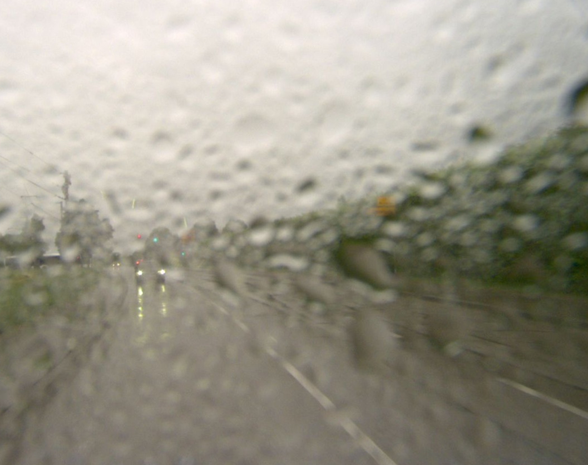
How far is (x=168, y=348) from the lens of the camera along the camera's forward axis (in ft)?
28.4

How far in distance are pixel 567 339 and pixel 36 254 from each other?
251 feet

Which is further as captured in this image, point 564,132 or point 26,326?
point 564,132

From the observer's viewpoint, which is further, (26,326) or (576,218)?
(576,218)

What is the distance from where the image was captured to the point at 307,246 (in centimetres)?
3445

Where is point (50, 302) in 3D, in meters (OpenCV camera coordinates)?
(-6.73, 1.92, 12.74)

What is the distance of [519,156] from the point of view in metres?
15.6

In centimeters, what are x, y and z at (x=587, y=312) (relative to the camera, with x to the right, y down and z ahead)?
(639, 189, 1332)

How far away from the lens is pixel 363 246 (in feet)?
87.7

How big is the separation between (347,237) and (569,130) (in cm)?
1577

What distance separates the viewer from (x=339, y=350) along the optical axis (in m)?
8.77

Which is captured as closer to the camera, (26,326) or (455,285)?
(26,326)

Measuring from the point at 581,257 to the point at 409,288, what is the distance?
21.6 feet

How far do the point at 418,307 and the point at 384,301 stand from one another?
184 cm

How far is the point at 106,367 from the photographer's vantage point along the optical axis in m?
7.35

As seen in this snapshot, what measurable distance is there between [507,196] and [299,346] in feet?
30.6

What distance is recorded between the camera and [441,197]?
63.7 feet

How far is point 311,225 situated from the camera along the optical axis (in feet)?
110

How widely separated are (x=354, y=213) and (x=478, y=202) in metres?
10.2

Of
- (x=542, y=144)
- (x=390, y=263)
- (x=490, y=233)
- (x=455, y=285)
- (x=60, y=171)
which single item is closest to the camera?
(x=542, y=144)

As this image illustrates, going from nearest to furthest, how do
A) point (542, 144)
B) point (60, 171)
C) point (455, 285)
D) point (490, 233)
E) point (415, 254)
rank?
point (542, 144)
point (490, 233)
point (455, 285)
point (415, 254)
point (60, 171)

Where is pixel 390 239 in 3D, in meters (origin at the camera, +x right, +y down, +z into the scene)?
(3.86, 0.35, 23.88)

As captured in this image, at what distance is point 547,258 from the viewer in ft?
48.1
